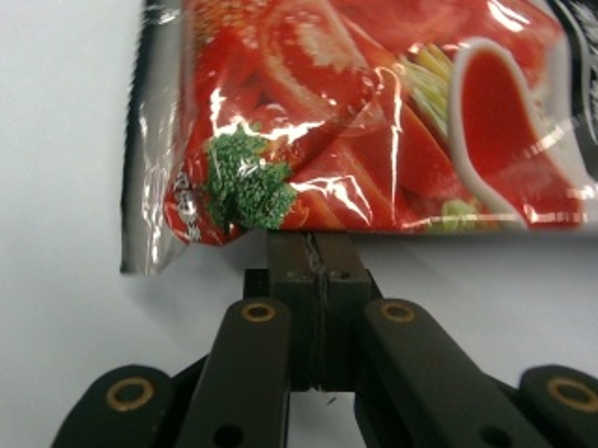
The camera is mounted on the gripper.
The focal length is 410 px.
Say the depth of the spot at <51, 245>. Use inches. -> 4.7 inches
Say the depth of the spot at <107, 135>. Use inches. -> 5.2 inches
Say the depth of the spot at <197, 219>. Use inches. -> 3.7 inches
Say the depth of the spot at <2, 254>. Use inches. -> 4.7 inches
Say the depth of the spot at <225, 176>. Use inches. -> 3.6 inches
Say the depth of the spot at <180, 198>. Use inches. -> 3.7 inches
